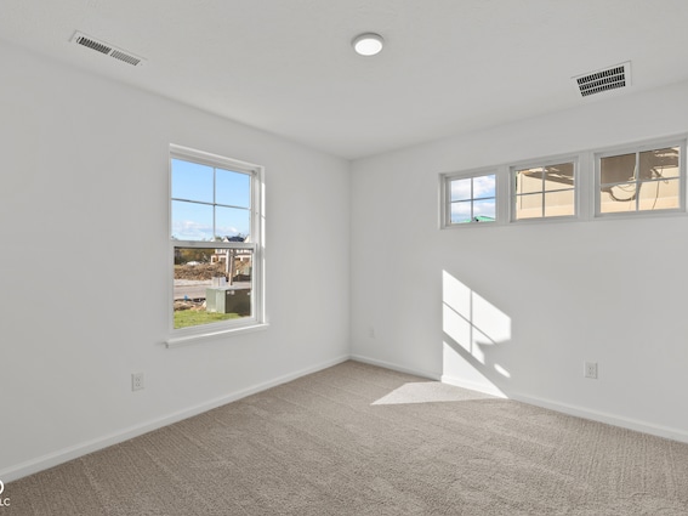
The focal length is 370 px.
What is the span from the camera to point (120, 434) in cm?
264

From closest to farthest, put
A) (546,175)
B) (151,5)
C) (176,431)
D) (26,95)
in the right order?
1. (151,5)
2. (26,95)
3. (176,431)
4. (546,175)

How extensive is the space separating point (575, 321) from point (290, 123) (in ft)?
9.92

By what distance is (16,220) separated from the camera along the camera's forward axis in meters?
2.20

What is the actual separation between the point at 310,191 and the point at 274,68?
1827 millimetres

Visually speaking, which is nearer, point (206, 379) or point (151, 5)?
point (151, 5)

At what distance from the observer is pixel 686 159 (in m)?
2.82

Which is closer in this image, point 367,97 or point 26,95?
point 26,95

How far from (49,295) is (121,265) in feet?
1.55

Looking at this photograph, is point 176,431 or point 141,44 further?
point 176,431

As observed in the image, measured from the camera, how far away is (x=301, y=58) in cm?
237

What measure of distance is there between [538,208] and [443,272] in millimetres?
1074

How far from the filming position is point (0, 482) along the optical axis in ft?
6.93

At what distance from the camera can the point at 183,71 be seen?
2503mm

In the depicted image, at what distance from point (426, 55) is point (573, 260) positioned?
2.07 metres

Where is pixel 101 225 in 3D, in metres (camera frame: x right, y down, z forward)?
(-1.69, -0.23, 2.57)

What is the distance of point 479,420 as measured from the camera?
3044 millimetres

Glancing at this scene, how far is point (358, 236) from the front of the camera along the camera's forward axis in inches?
185

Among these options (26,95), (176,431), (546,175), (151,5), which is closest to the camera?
(151,5)

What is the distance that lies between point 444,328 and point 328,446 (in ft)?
6.12

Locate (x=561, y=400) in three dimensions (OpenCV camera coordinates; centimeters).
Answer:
(184, 121, 324)

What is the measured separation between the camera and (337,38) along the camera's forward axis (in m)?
2.15

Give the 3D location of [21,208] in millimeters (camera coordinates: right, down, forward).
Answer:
(-1957, -302, 2223)
